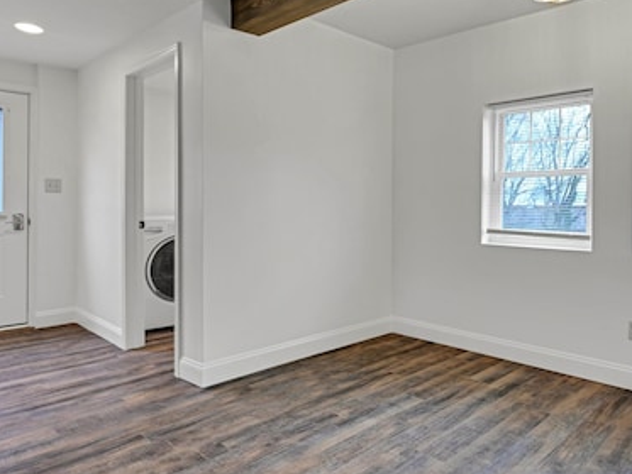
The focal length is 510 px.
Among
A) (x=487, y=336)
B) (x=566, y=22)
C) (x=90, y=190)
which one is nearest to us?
(x=566, y=22)

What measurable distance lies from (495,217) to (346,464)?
2231mm

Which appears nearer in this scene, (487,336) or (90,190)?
(487,336)

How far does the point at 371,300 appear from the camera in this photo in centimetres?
426

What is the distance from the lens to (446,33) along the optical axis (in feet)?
12.4

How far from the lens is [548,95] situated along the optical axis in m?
3.28

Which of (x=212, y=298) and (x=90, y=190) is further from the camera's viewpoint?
(x=90, y=190)

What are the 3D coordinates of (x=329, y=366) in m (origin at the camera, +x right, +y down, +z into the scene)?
(0.11, 0.90, 3.59)

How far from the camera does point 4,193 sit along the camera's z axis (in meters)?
4.79

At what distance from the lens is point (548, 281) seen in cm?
331

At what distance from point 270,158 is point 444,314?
6.06 ft

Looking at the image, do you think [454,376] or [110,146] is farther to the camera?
[110,146]

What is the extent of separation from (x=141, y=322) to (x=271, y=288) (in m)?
1.27

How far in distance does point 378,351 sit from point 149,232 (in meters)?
2.13

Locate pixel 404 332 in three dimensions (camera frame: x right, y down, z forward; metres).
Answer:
(0.77, 0.81, 4.31)

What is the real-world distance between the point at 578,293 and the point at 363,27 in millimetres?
2458

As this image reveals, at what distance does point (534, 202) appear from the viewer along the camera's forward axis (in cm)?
350

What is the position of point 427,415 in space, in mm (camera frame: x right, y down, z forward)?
(615, 960, 2732)

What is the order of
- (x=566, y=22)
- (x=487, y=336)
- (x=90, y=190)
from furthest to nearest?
1. (x=90, y=190)
2. (x=487, y=336)
3. (x=566, y=22)

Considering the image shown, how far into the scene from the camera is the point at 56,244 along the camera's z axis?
16.4ft

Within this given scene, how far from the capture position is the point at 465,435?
8.13ft

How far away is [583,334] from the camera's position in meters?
3.14

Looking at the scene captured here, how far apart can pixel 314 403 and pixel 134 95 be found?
273cm
